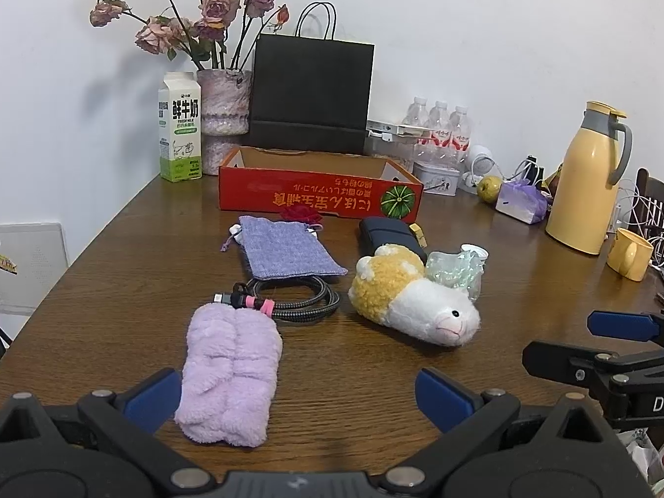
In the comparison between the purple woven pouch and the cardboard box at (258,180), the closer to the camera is the purple woven pouch.
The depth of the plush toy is 293 mm.
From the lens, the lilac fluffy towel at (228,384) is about 193 mm away.
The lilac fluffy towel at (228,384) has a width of 53 mm.
